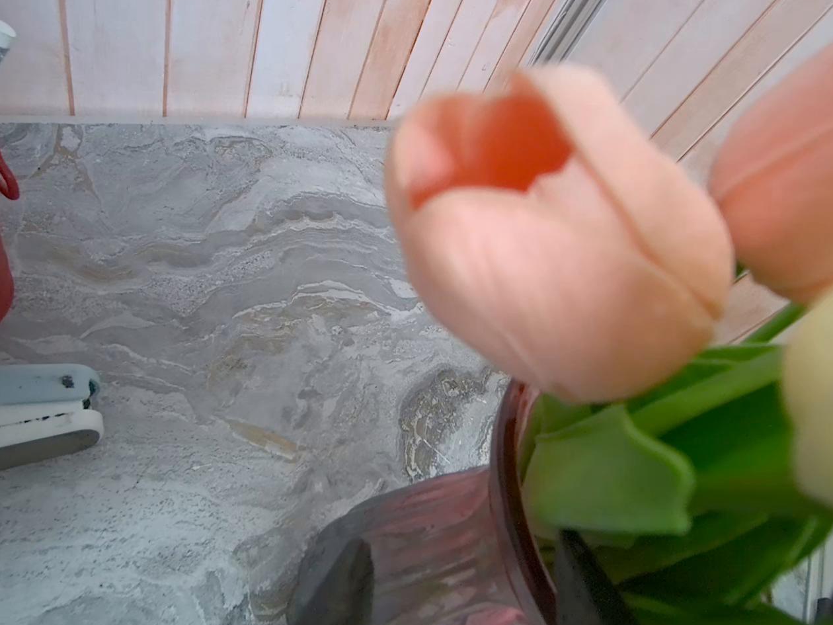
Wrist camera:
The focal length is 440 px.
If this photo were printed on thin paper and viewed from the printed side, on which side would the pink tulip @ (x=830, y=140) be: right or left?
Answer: Right.
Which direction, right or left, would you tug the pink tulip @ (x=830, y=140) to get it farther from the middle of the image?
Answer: Right.
